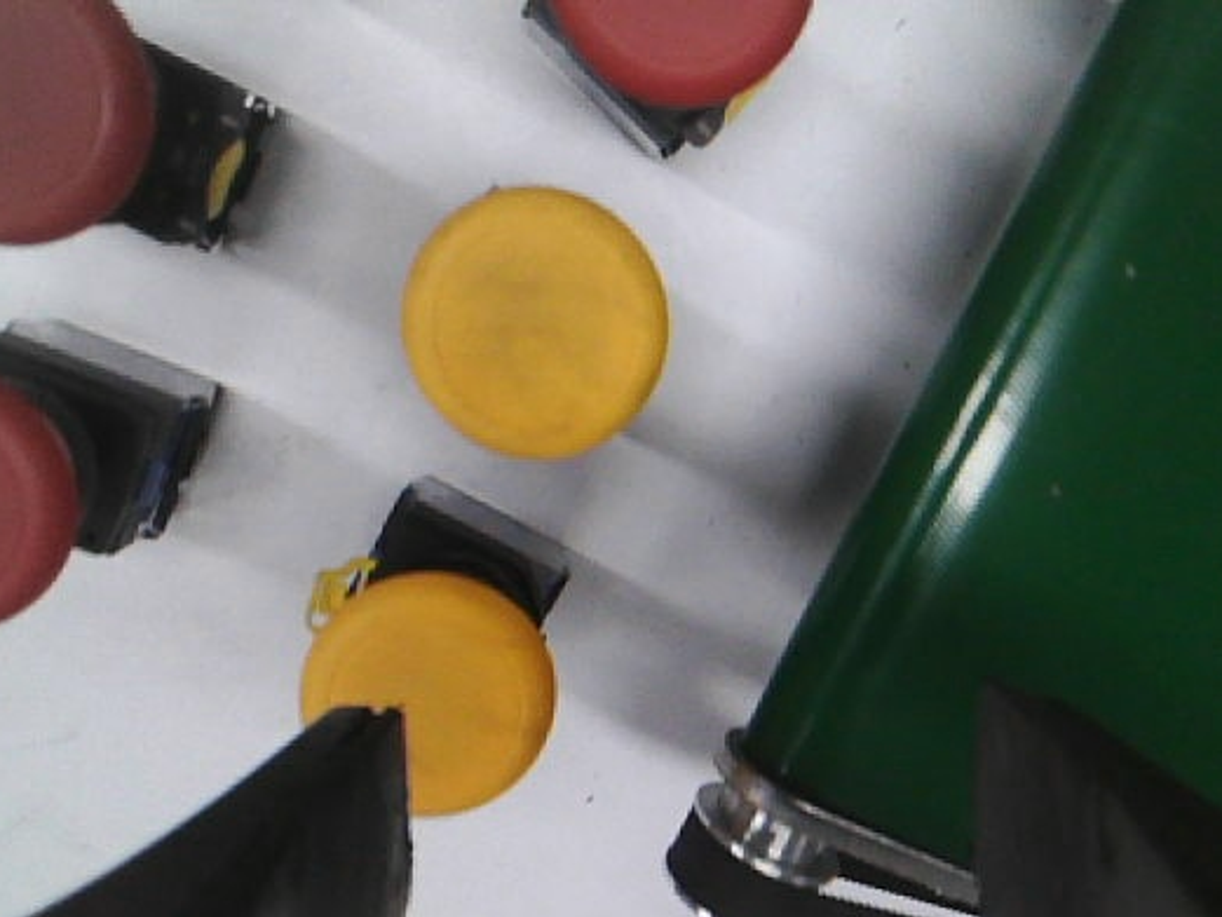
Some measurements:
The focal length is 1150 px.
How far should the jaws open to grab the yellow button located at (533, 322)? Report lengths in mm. ~38 millimetres
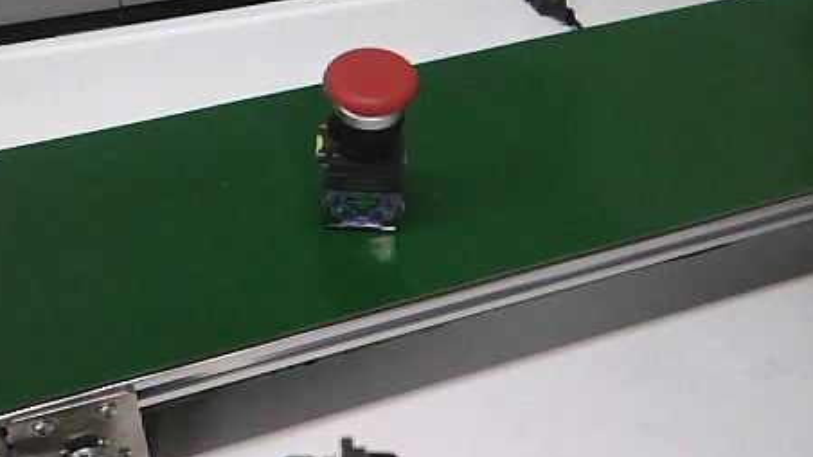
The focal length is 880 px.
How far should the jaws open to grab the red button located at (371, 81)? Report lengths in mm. ~36 millimetres
